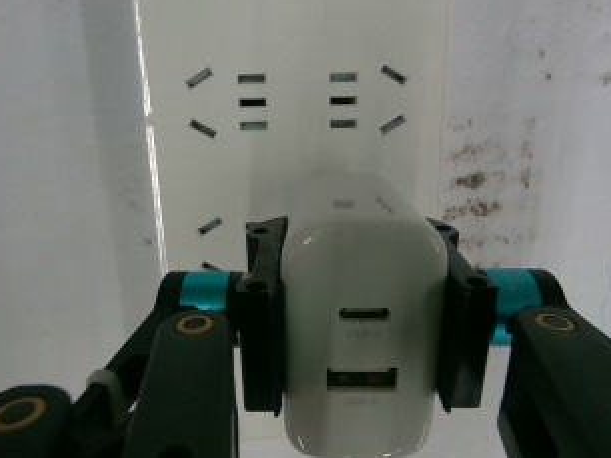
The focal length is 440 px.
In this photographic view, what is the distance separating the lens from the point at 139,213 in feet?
0.508

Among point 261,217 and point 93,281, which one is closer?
point 261,217

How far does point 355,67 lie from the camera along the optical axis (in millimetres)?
120

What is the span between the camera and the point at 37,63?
14.0cm

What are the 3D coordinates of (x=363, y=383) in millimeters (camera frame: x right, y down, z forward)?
(11, 30, 83)

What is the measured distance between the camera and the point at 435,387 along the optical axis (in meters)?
0.087

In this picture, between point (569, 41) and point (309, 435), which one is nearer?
point (309, 435)

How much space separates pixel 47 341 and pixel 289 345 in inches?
5.02

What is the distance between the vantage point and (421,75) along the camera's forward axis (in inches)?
4.81

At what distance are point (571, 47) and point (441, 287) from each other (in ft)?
0.402

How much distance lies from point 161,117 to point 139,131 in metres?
0.032

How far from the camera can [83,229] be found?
0.155 m

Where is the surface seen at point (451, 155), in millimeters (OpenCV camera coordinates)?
(53, -27, 157)

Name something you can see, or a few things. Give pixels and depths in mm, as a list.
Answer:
- white USB charger [365, 323]: 80 mm

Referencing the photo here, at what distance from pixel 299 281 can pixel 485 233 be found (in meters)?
0.112

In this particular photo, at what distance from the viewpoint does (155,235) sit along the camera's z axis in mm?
157

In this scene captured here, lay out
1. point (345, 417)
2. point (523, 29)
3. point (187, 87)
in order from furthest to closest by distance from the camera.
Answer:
1. point (523, 29)
2. point (187, 87)
3. point (345, 417)

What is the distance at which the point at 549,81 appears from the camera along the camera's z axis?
153 millimetres
